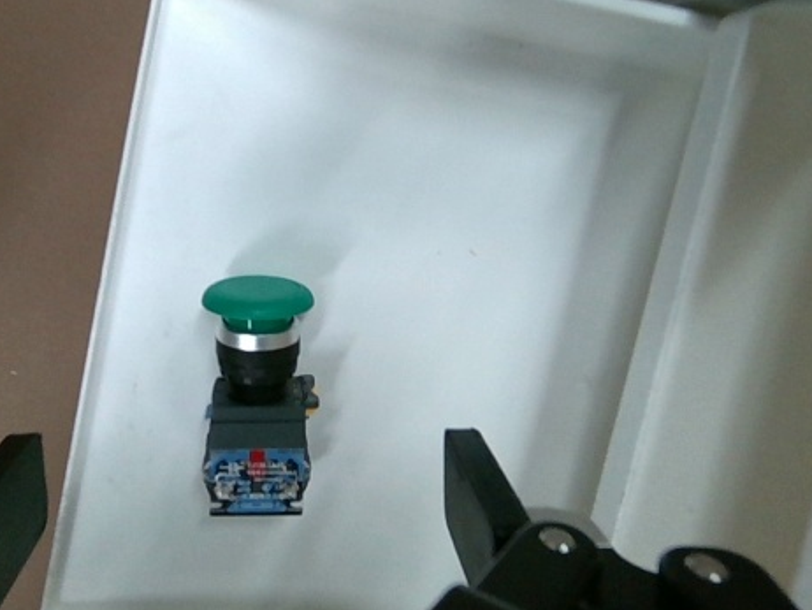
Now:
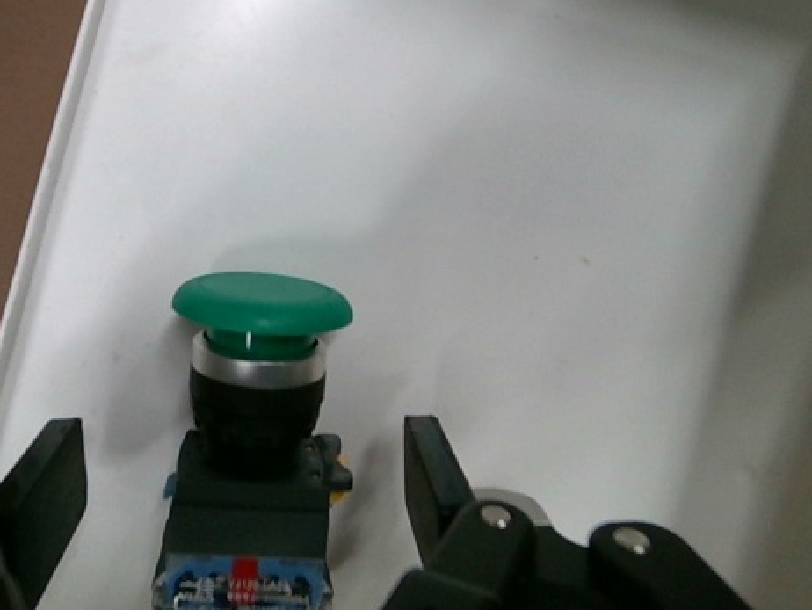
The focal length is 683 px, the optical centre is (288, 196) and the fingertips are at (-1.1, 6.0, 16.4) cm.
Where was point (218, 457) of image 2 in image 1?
[236, 392]
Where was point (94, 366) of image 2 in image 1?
[153, 341]
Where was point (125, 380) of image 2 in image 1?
[174, 348]
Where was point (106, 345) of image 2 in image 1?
[160, 327]
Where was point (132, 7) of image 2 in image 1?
[162, 105]
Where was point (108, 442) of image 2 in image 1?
[166, 387]
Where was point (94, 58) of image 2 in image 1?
[138, 142]
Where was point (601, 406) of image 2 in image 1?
[485, 347]
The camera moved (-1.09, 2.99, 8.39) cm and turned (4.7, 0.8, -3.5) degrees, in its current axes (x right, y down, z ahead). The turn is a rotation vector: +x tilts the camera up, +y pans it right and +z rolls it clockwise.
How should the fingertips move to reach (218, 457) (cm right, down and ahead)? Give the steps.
Same point in image 1: (236, 392)
Lens distortion: small
With the camera's turn undone = (236, 392) rotated by (-4.7, -0.8, 3.5) degrees = (211, 451)
Shift in x = 211 - 218 = -7 px, too small to triangulate
Depth by eye ≈ 13.9 cm
Right of the camera = (x - centre x) · depth / focal length = (218 - 288) · 13.9 / 683 = -1.4 cm
Down from the camera = (y - centre y) · depth / focal length = (457 - 196) · 13.9 / 683 = 5.3 cm
Offset = (right, down, depth) - fingertips = (-1.4, 5.3, 13.9) - (-1.1, 6.0, 16.4) = (-0.3, -0.7, -2.5) cm
Between the fingers? yes
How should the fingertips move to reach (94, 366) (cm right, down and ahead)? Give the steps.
Same point in image 1: (153, 341)
Lens distortion: small
With the camera's turn undone = (153, 341) rotated by (-4.7, -0.8, 3.5) degrees = (130, 392)
Shift in x = 130 - 94 = 36 px
Pixels from centre = 130 - 288 = -158 px
Depth = (focal length · move right - pixels from centre · move ahead) / shift = (683 · (-1.09) - (-158) · 8.39) / 36 = (-744.47 - (-1325.62)) / 36 = 581.15 / 36 = 16.1 cm
Right of the camera = (x - centre x) · depth / focal length = (94 - 288) · 16.1 / 683 = -4.6 cm
Down from the camera = (y - centre y) · depth / focal length = (366 - 196) · 16.1 / 683 = 4.0 cm
Offset = (right, down, depth) - fingertips = (-4.6, 4.0, 16.1) - (-1.1, 6.0, 16.4) = (-3.5, -2.0, -0.3) cm
Between the fingers? no
